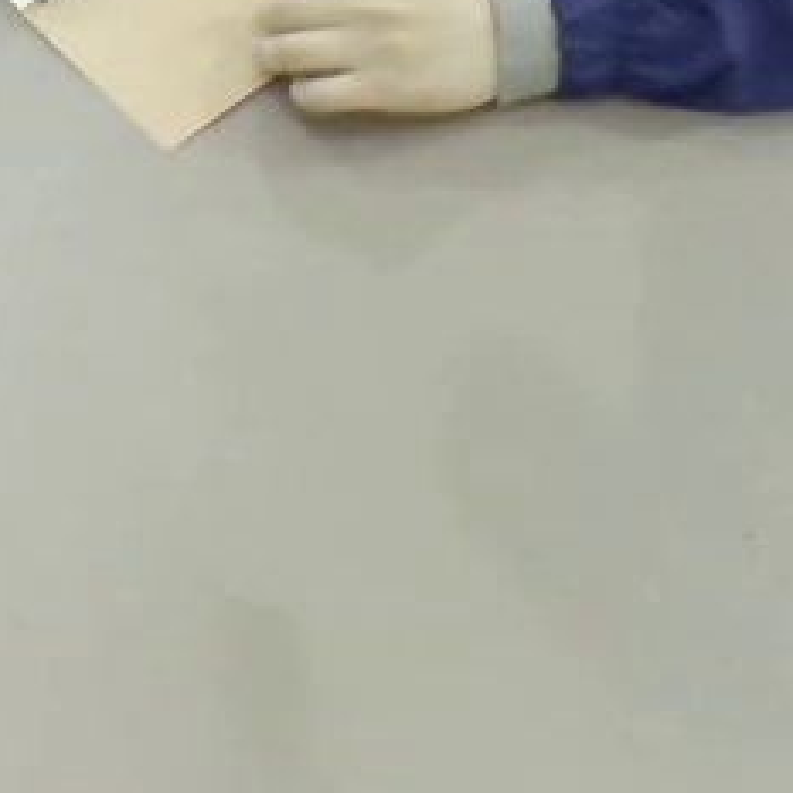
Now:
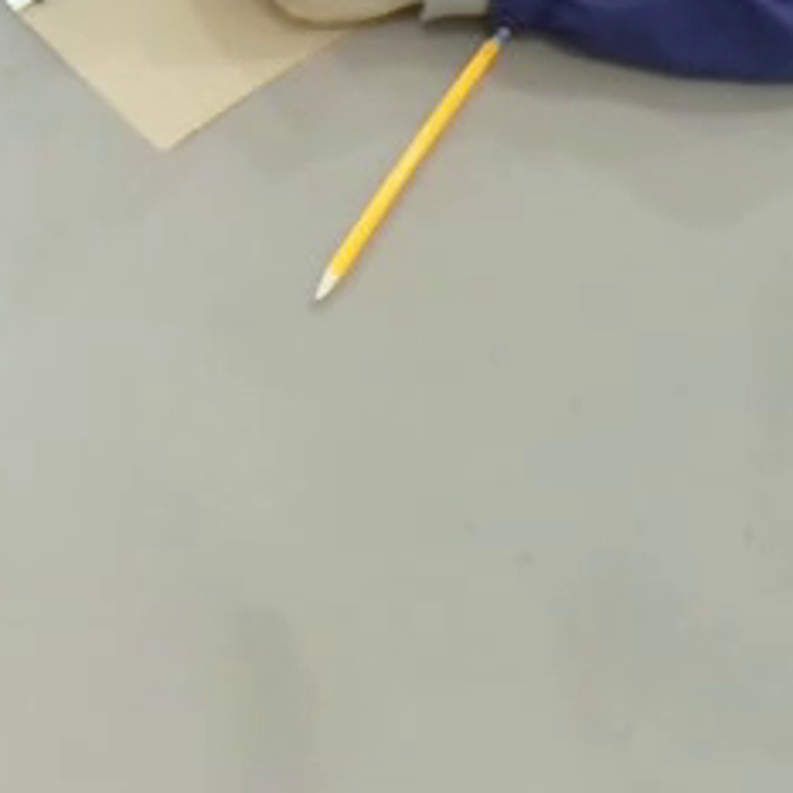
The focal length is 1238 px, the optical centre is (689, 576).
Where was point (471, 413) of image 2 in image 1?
[474, 412]
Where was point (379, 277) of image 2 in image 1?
[381, 276]
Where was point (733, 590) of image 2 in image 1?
[736, 589]
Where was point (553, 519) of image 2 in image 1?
[555, 518]
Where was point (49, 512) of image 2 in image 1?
[51, 511]
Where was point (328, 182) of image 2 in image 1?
[330, 181]
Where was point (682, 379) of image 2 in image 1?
[684, 378]
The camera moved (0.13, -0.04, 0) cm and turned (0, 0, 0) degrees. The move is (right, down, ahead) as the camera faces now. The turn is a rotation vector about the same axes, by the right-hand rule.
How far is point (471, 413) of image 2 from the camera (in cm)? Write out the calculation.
Match in image 1: (474, 412)
Lens distortion: small
With the camera's turn undone = (474, 412) rotated by (0, 0, 0) degrees = (474, 412)
Parallax in x = 474 - 471 = 3 px, too small to triangulate
Depth by eye ≈ 48.5 cm
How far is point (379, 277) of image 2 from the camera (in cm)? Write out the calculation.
Match in image 1: (381, 276)
Lens distortion: too large to triangulate
Depth by eye ≈ 49.8 cm
